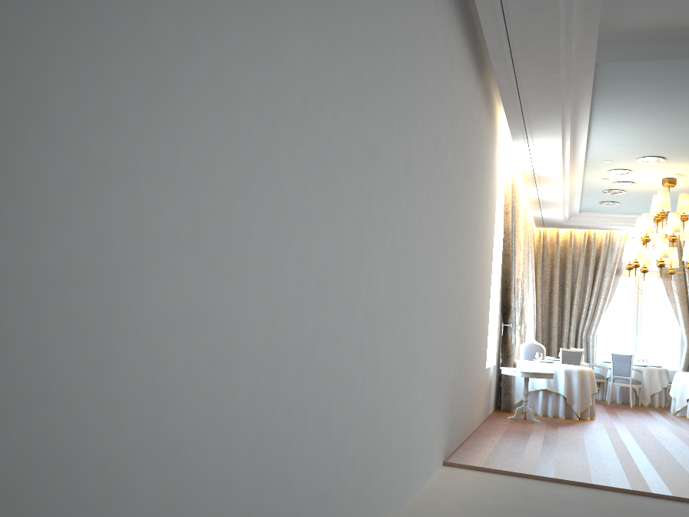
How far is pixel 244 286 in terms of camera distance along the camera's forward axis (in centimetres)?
240

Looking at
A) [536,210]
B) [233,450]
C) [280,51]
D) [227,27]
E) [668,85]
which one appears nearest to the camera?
[227,27]

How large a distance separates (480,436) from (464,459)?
1.70 metres

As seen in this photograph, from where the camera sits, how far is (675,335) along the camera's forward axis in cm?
1673

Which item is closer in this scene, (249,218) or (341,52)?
(249,218)

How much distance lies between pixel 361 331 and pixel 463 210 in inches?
144

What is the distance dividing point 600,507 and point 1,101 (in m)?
5.59

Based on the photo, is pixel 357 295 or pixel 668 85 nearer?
pixel 357 295

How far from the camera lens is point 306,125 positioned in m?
2.87

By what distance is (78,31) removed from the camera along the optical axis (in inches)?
60.0

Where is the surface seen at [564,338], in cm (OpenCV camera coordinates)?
(544, 197, 1703)

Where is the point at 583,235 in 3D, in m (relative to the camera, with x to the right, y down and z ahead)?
(6.01, -0.57, 17.26)

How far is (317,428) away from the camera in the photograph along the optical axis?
3204 millimetres

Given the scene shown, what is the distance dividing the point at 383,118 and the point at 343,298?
3.89ft

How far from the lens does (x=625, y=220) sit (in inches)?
639

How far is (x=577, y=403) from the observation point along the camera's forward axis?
443 inches

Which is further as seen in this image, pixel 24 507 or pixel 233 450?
pixel 233 450

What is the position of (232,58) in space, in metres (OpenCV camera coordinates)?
(-0.37, -0.66, 2.22)

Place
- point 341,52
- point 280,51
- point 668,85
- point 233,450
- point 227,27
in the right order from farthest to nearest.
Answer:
point 668,85 > point 341,52 > point 280,51 > point 233,450 > point 227,27

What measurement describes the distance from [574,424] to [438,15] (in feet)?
24.3

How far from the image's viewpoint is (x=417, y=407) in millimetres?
5414

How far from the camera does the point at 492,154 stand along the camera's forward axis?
31.0 ft

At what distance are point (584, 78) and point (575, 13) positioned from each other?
70.3 inches
